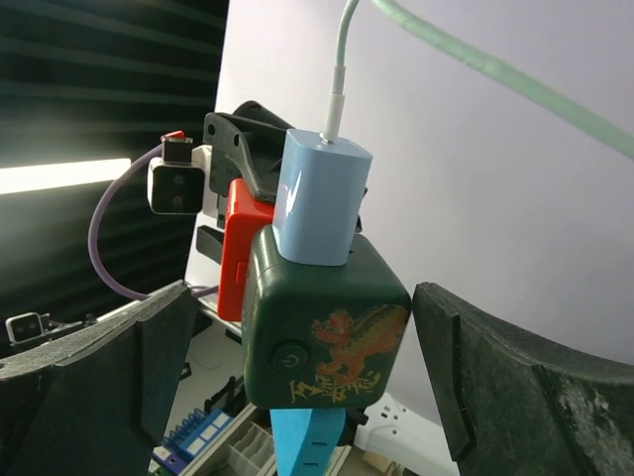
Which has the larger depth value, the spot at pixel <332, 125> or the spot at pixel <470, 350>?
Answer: It's the spot at pixel <332, 125>.
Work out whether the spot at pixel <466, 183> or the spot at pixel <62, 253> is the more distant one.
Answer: The spot at pixel <62, 253> lies farther out.
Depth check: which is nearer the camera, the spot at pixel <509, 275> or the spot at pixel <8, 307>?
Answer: the spot at pixel <509, 275>
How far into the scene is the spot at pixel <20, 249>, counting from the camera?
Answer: Looks like 219.6 centimetres.
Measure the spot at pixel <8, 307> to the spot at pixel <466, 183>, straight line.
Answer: Around 267.2 centimetres.
